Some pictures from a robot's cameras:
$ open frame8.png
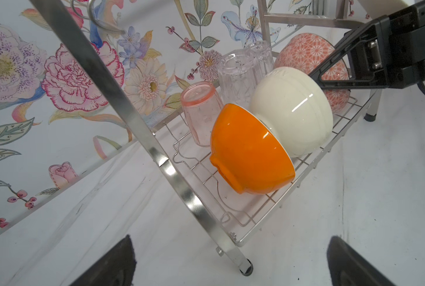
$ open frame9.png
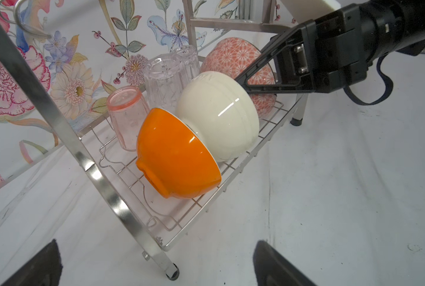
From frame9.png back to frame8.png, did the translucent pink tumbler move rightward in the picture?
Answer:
Yes
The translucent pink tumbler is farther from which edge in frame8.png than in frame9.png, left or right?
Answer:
Left
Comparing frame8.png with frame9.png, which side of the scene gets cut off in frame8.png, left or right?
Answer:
Right
